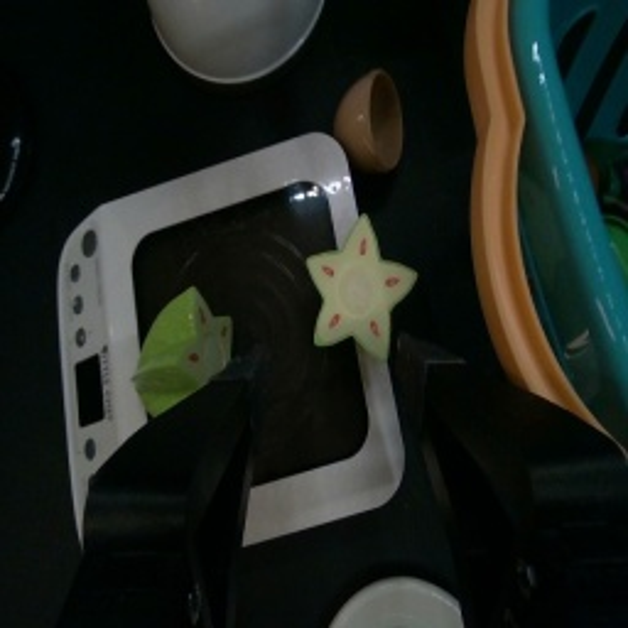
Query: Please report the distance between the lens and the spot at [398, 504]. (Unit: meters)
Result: 0.204
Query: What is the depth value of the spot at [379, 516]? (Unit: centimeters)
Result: 20.4
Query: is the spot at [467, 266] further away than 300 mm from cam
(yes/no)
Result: No
